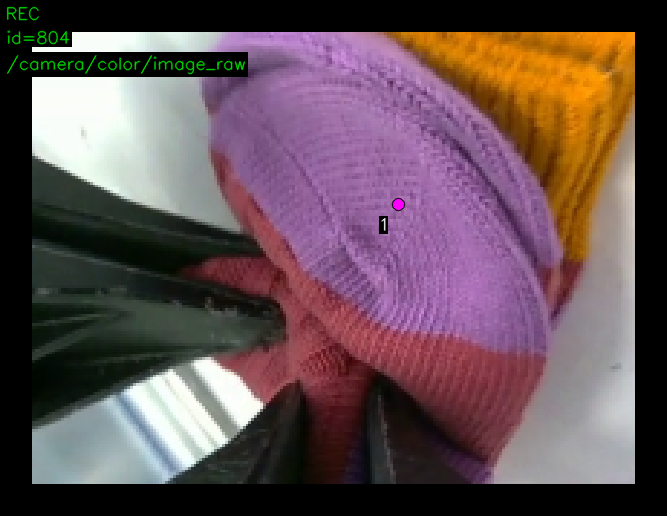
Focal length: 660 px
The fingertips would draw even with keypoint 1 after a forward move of 0.5 centimetres.
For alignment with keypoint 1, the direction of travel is right.
